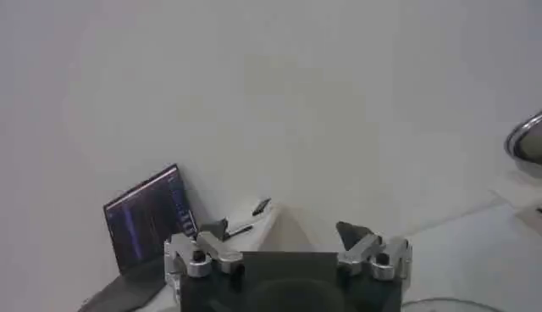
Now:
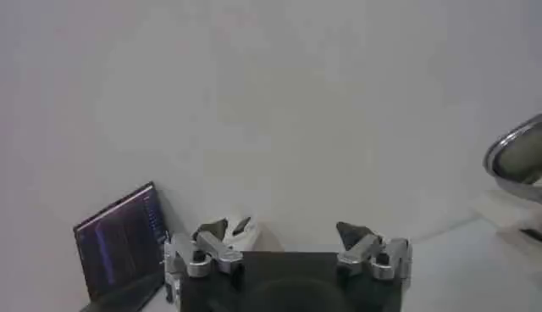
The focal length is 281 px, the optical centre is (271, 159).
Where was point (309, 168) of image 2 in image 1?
[328, 152]
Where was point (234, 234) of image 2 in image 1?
[254, 214]
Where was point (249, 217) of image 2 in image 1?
[269, 198]
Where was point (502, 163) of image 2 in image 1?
[523, 146]
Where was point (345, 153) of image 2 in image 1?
[364, 137]
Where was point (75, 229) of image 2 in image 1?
[105, 207]
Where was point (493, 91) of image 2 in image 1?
[519, 75]
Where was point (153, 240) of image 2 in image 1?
[177, 219]
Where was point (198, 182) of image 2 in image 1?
[219, 165]
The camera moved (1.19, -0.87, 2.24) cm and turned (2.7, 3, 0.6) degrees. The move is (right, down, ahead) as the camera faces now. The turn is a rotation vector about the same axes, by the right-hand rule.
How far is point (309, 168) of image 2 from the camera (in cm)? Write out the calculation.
Same point in image 1: (328, 152)
Lens distortion: small
With the camera's turn undone = (328, 152) rotated by (-2.7, -3, -0.6) degrees = (313, 165)
Shift in x = 313 - 309 = 4 px, too small to triangulate
Estimated depth ~ 71.8 cm
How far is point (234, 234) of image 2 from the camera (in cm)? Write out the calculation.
Same point in image 1: (254, 214)
Lens distortion: small
With the camera's turn undone = (254, 214) rotated by (-2.7, -3, -0.6) degrees = (240, 228)
Shift in x = 240 - 234 = 6 px, too small to triangulate
Estimated depth ~ 72.2 cm
